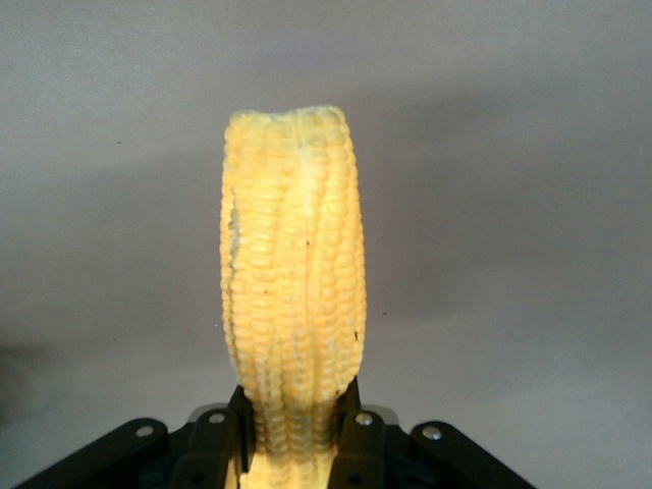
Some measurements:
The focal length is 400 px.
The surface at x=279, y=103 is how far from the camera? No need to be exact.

Approximately 249 mm.

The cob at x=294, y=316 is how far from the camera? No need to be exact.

Approximately 119 mm.

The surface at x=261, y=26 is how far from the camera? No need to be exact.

Approximately 231 mm.

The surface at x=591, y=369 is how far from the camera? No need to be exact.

Approximately 359 mm.

